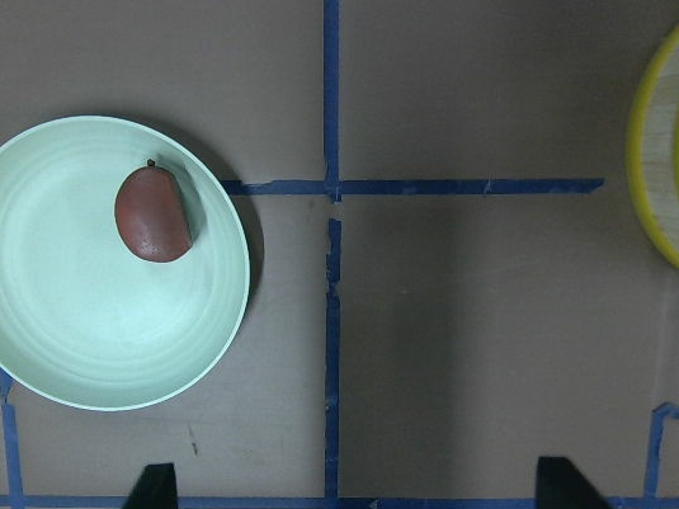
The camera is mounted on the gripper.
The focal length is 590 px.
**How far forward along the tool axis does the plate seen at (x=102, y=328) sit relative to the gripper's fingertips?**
10.3 inches

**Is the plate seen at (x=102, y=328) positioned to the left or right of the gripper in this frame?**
Left

